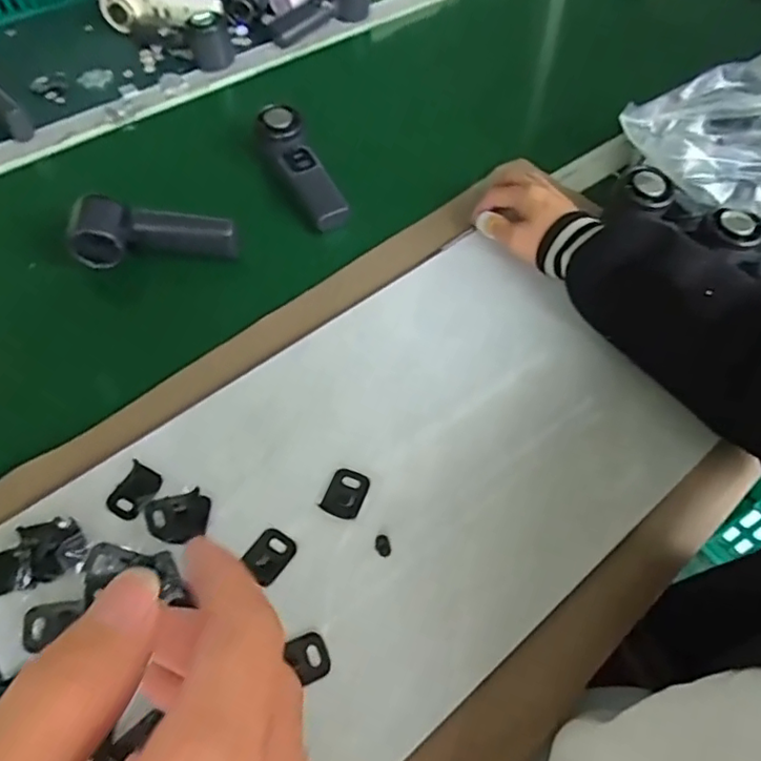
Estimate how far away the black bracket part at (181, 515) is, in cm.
44.3
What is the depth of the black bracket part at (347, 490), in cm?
46.0
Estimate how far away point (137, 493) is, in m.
0.45
